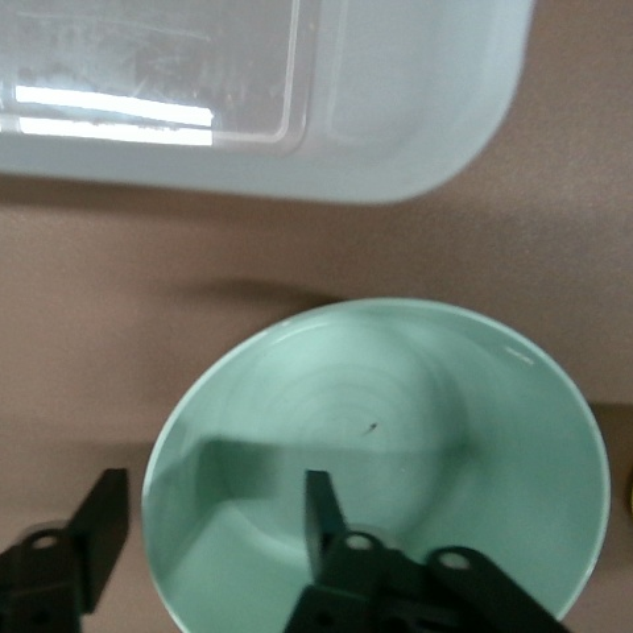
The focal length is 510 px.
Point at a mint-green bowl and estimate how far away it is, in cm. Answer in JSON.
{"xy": [455, 438], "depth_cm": 17.1}
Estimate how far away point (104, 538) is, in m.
0.134
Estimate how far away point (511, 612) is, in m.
0.091
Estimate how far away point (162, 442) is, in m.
0.128
